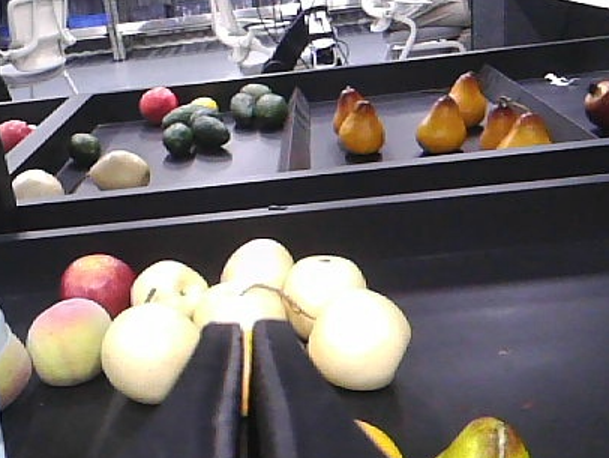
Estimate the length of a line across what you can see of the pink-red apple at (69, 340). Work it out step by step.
Actual size ≈ 7.7 cm
Edge pixels: (69, 299), (69, 385)
Size in the image = 385 - 299 = 86 px
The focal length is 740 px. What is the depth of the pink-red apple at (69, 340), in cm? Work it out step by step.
Distance = focal length * actual size / size in the image = 740 * 7.7 / 86 = 66.3 cm
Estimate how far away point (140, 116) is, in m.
1.621
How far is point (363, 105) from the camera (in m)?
1.186
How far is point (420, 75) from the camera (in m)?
1.579
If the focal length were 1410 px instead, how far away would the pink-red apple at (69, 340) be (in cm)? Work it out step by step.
Distance = focal length * actual size / size in the image = 1410 * 7.7 / 86 = 126.2 cm
